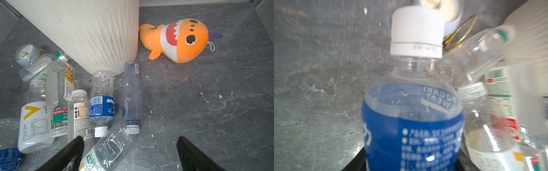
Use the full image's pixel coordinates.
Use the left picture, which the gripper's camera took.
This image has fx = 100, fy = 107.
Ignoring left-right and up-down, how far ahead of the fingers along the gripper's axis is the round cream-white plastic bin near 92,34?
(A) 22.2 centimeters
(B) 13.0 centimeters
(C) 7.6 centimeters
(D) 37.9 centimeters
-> (B) 13.0 centimeters
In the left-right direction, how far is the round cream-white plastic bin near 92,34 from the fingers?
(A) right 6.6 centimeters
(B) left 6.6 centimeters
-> (B) left 6.6 centimeters
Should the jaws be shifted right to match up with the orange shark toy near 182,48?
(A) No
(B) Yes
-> (B) Yes
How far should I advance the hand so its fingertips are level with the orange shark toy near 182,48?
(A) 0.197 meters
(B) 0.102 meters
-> (A) 0.197 meters
